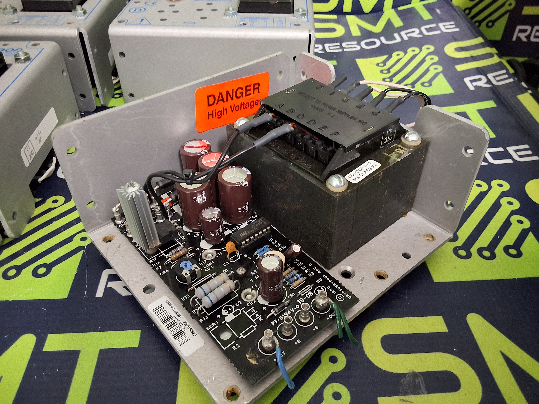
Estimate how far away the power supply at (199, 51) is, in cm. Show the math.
Endpoints: (113, 55), (312, 6)
True size ≈ 17.1 cm
Size in the image = √((312 - 113)² + (55 - 6)²) = 205 px
Focal length ≈ 440 px
Depth = focal length · true size / size in the image = 440 · 17.1 / 205 = 36.7 cm
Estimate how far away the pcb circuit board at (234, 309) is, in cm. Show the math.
Endpoints: (131, 240), (253, 384)
True size ≈ 9.0 cm
Size in the image = √((253 - 131)² + (384 - 240)²) = 189 px
Depth = focal length · true size / size in the image = 440 · 9.0 / 189 = 21.0 cm
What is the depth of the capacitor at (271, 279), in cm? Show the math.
Endpoints: (269, 255), (272, 302)
True size ≈ 1.9 cm
Size in the image = √((272 - 269)² + (302 - 255)²) = 47 px
Depth = focal length · true size / size in the image = 440 · 1.9 / 47 = 17.8 cm
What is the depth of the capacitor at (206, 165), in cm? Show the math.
Endpoints: (217, 151), (214, 206)
True size ≈ 2.9 cm
Size in the image = √((217 - 214)² + (206 - 151)²) = 55 px
Depth = focal length · true size / size in the image = 440 · 2.9 / 55 = 23.2 cm
